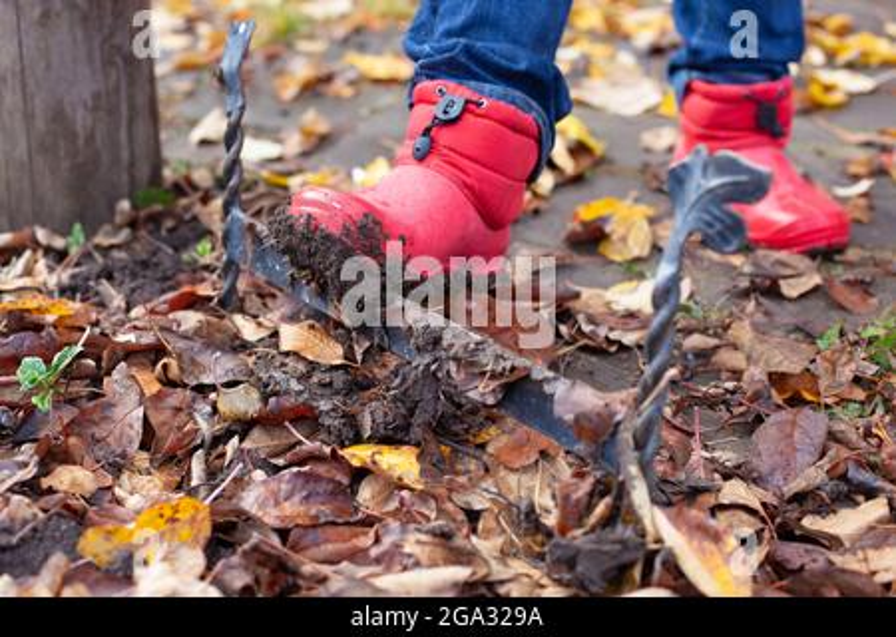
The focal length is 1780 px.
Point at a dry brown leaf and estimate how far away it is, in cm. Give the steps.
Location: (297, 498)
Edge pixels: (239, 498), (351, 500)
Size in pixels = sqrt((351 - 239)^2 + (500 - 498)^2) = 112 px
True size: about 9.4 cm
Depth = focal length * true size / size in pixels = 1780 * 9.4 / 112 = 149.4 cm
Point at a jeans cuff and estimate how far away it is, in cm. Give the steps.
Location: (504, 98)
Edge pixels: (417, 72), (552, 138)
Size in pixels = sqrt((552 - 417)^2 + (138 - 72)^2) = 150 px
True size: about 14.7 cm
Depth = focal length * true size / size in pixels = 1780 * 14.7 / 150 = 174.4 cm
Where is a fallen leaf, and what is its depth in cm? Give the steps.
Location: (150, 530)
Edge pixels: (78, 550), (210, 516)
Size in pixels = sqrt((210 - 78)^2 + (550 - 516)^2) = 136 px
True size: about 10.9 cm
Depth = focal length * true size / size in pixels = 1780 * 10.9 / 136 = 142.7 cm
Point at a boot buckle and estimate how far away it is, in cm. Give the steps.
Location: (439, 118)
Edge pixels: (415, 158), (458, 96)
Size in pixels = sqrt((458 - 415)^2 + (158 - 96)^2) = 75 px
True size: about 7.4 cm
Depth = focal length * true size / size in pixels = 1780 * 7.4 / 75 = 175.6 cm
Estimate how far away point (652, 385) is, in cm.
141.5
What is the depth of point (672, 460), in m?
1.60
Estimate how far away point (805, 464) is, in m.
1.60
